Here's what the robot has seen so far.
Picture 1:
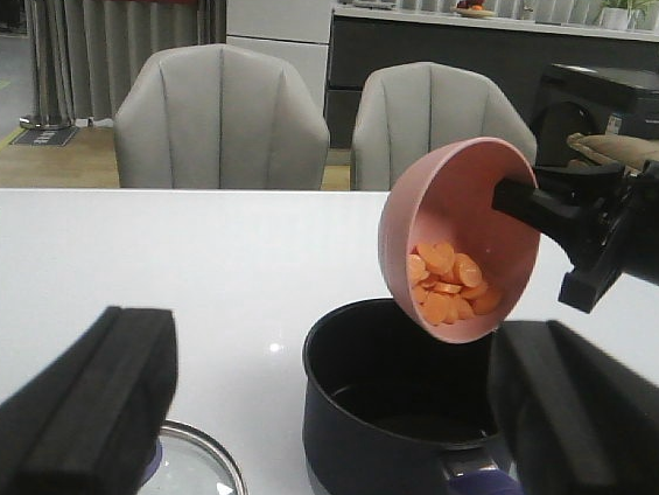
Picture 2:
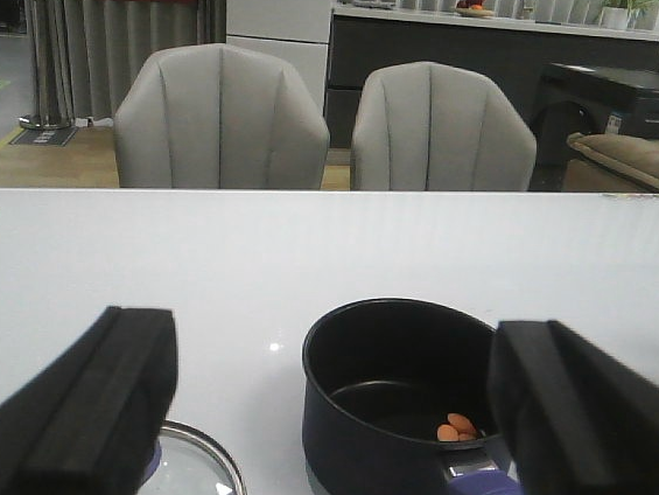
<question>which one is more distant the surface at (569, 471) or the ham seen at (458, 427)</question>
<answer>ham seen at (458, 427)</answer>
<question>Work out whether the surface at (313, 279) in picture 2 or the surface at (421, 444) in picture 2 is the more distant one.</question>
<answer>surface at (313, 279) in picture 2</answer>
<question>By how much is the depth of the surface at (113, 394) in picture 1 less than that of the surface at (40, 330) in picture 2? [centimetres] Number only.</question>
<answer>48.2</answer>
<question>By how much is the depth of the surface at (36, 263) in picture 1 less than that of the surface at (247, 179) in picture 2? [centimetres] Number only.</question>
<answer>71.7</answer>
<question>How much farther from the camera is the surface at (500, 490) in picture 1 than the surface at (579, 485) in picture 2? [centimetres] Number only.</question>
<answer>23.9</answer>
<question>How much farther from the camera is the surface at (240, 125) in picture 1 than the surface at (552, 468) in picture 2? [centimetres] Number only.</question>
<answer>128.5</answer>
